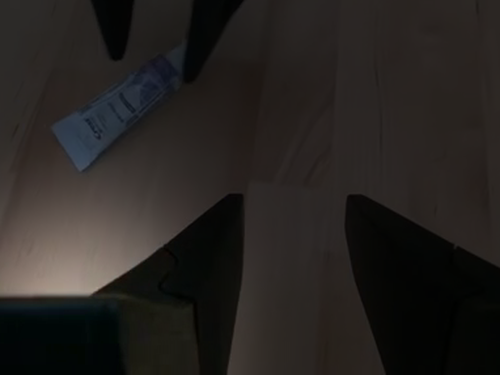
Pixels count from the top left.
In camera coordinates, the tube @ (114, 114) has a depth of 25cm.
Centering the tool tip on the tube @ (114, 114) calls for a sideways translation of 10cm left.
